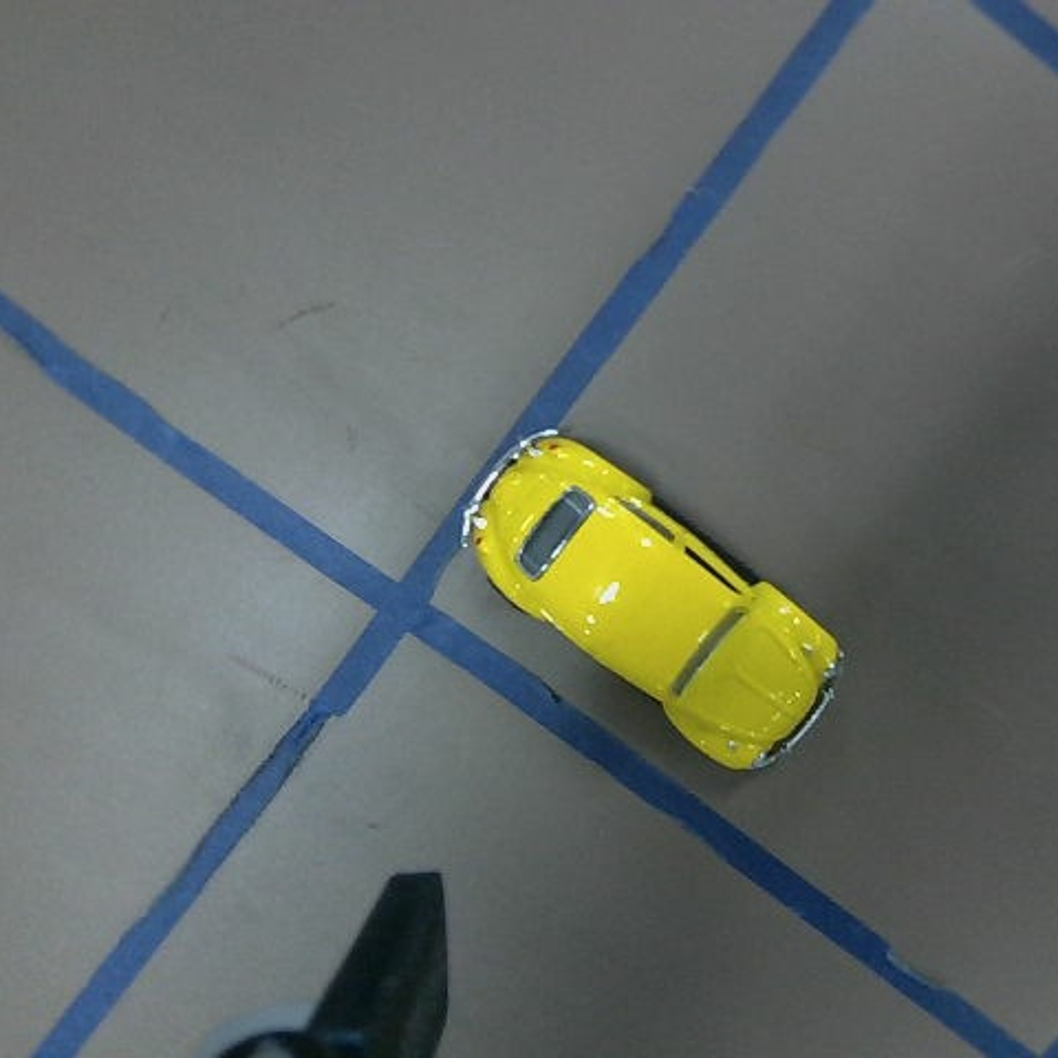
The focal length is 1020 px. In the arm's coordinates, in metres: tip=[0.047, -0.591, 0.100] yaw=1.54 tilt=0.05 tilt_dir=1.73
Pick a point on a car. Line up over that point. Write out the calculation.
Car: pixel (662, 627)
Going straight down, the gripper lands at: (706, 730)
Gap right in the picture ≈ -0.011 m
Gap up in the picture ≈ 0.027 m
Picture right, in the arm's axes = (cos(yaw), sin(yaw)) = (cos(1.54), sin(1.54)) = (0.031, 1.000)
Picture up, in the arm's axes = (-sin(yaw), cos(yaw)) = (-1.000, 0.031)
Move = gap right · picture right + gap up · picture up = -0.011 · (0.031, 1.000) + 0.027 · (-1.000, 0.031) = (-0.027, -0.010) m
Goal = tip + move = (0.047, -0.591) + (-0.027, -0.010) = (0.020, -0.601) m
Length of the move = √((-0.027)² + (-0.010)²) = 0.029 m
Lined up before the move (within 0.02 m)? 0.029 ≥ 0.02, so no
